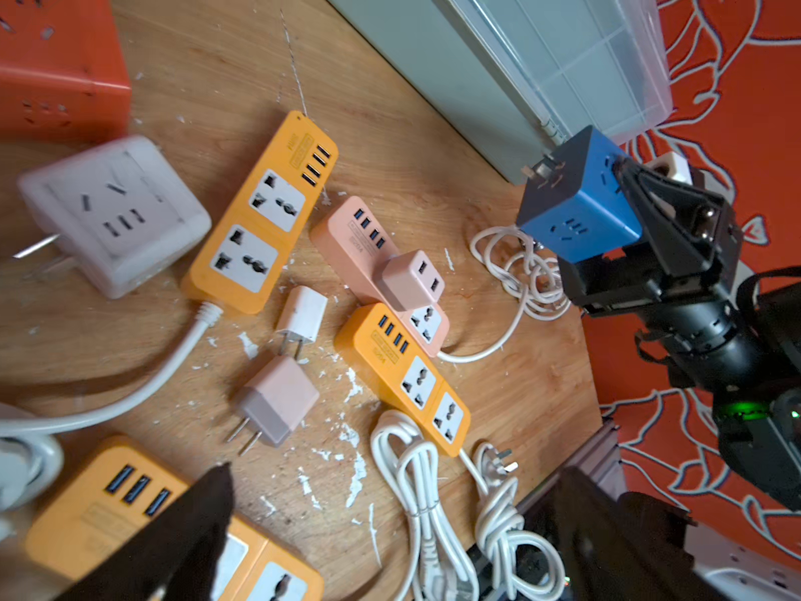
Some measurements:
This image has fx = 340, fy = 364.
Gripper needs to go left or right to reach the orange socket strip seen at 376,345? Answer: left
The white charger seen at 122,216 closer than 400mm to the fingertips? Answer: Yes.
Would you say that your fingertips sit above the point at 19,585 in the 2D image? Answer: Yes.
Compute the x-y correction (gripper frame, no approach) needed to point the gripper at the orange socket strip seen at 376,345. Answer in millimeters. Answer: left by 11 and down by 78
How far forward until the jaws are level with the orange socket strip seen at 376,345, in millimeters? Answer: 172
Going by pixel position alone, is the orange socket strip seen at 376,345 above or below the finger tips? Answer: Above.
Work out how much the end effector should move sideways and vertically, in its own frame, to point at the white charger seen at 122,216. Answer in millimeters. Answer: left by 130 and up by 45
